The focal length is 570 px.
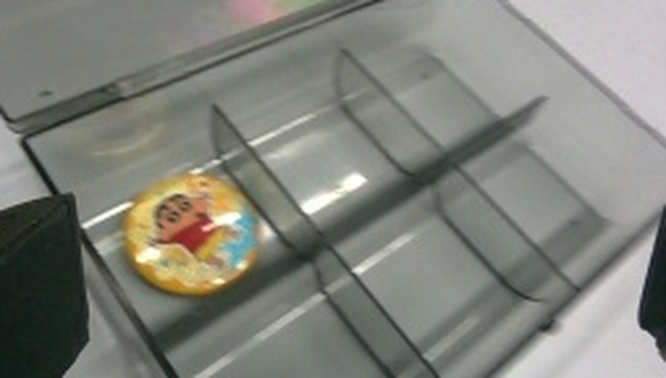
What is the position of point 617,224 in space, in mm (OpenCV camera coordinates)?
(118, 15, 242)

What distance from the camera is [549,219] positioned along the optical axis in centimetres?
23.4

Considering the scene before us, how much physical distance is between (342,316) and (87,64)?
5.47 inches

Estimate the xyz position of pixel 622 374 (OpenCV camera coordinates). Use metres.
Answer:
(0.103, 0.066, 0.205)

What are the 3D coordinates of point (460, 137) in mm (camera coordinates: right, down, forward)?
(54, -22, 245)

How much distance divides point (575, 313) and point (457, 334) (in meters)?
0.05

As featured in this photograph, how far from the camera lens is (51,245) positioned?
7.5 centimetres

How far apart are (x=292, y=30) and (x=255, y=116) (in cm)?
3.7

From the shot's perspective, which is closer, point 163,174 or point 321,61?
point 163,174

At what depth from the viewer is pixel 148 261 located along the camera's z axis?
7.04 inches

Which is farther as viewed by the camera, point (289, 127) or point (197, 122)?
point (289, 127)

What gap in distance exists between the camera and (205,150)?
8.05 inches

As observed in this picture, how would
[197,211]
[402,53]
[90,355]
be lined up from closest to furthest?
1. [90,355]
2. [197,211]
3. [402,53]

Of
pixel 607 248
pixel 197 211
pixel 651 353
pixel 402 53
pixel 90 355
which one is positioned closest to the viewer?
pixel 90 355

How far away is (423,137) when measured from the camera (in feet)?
0.70

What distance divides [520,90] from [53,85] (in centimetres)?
18.9

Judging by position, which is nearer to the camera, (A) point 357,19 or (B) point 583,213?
(A) point 357,19

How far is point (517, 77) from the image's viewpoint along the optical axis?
24.3cm

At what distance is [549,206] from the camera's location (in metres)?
0.24

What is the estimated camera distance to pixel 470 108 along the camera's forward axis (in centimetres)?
25.6

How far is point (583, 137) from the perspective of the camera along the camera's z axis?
0.24 m

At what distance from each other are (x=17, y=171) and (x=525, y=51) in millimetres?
197

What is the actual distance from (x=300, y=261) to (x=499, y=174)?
0.10 meters
